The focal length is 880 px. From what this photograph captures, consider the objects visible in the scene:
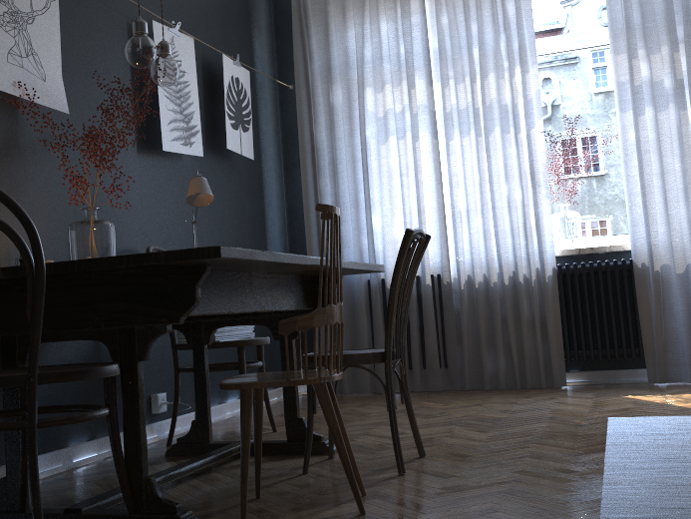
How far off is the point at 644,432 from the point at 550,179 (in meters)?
2.68

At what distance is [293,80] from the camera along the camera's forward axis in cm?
623

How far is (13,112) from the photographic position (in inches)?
132

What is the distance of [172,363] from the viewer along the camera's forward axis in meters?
4.43

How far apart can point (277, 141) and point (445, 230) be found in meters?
1.38

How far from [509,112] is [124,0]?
2.54 meters

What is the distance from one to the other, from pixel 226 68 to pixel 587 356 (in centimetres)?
278

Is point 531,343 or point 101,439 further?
point 531,343

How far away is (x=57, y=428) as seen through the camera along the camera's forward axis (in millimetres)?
3470

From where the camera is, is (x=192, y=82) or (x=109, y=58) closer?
(x=109, y=58)

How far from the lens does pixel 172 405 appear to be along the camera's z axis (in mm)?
4391

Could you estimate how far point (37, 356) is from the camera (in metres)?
2.04

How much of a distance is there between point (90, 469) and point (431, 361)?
2737 millimetres

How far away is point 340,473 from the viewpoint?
304 centimetres

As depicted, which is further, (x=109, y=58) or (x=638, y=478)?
(x=109, y=58)

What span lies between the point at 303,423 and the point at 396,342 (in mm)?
635

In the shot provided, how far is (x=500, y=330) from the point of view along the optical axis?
5548 mm

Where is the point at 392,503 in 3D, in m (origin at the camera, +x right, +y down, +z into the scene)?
(0.13, 0.69, 2.53)

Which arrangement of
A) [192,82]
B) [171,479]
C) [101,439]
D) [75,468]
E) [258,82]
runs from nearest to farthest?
1. [171,479]
2. [75,468]
3. [101,439]
4. [192,82]
5. [258,82]

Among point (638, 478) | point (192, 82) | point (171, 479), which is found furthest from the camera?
point (192, 82)

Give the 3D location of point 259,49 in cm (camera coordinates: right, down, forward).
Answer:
(-59, -144, 600)

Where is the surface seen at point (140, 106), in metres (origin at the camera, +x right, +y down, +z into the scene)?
(-1.02, -0.76, 4.32)

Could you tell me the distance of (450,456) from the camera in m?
3.25
